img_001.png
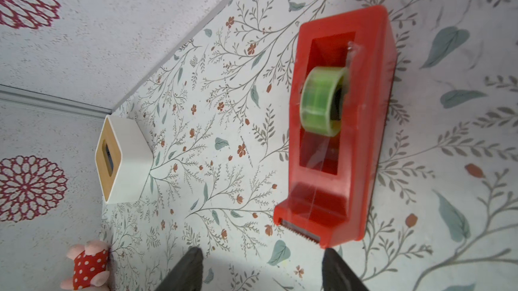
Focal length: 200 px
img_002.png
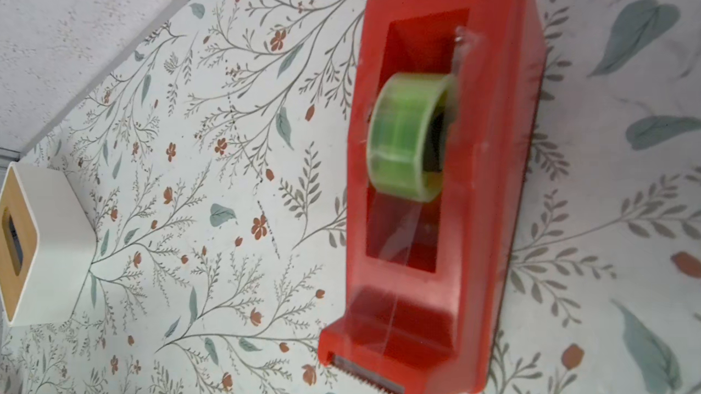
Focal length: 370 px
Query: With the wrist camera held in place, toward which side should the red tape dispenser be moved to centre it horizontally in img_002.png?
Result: Left
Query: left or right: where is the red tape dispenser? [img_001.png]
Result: Right
